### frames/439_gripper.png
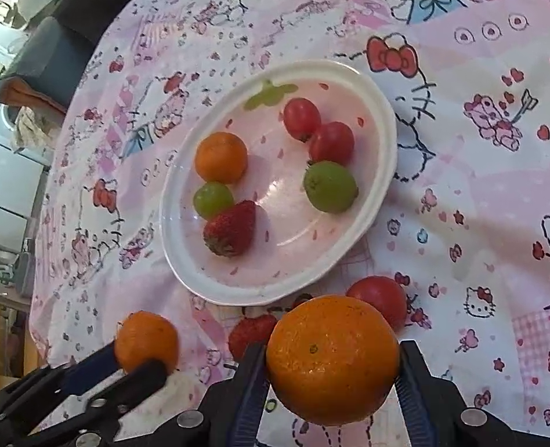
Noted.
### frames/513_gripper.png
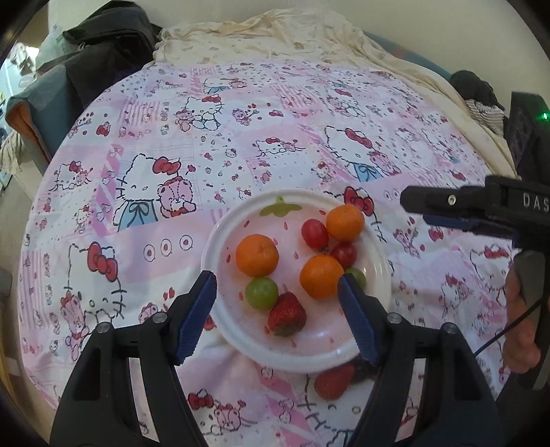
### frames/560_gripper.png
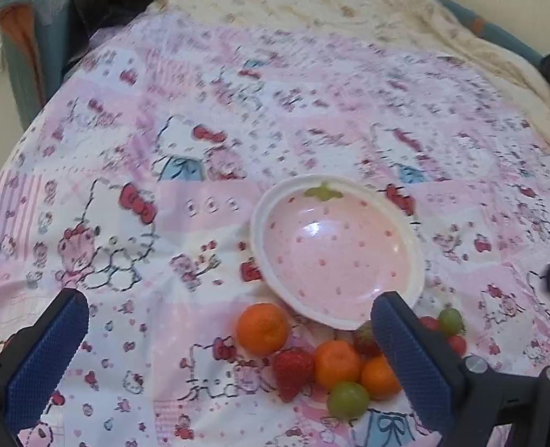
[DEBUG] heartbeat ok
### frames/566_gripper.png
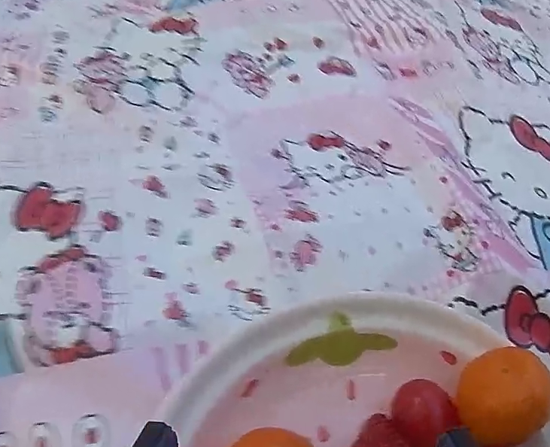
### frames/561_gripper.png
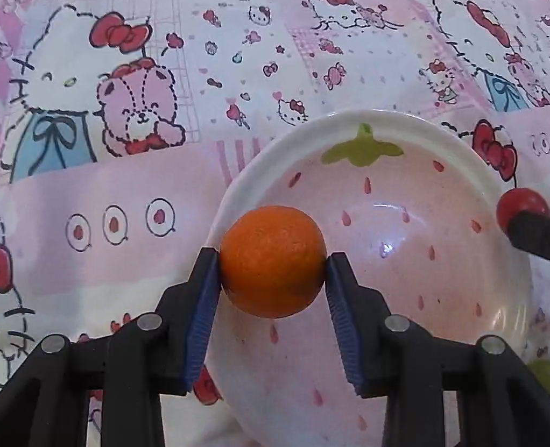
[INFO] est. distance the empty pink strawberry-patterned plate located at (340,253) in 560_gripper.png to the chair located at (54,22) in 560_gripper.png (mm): 529
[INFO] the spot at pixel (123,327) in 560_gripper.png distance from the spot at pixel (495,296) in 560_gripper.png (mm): 401
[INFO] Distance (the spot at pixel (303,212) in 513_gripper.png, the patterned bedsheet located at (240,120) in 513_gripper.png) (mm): 217
